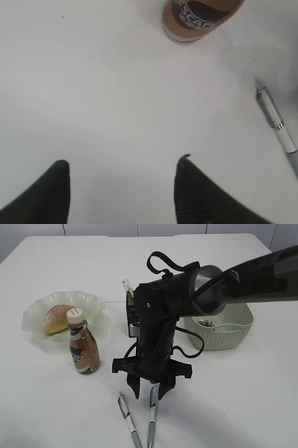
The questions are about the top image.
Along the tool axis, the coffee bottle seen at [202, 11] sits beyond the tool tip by 16.4cm.
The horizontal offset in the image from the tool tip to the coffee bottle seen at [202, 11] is 7.2cm to the right.
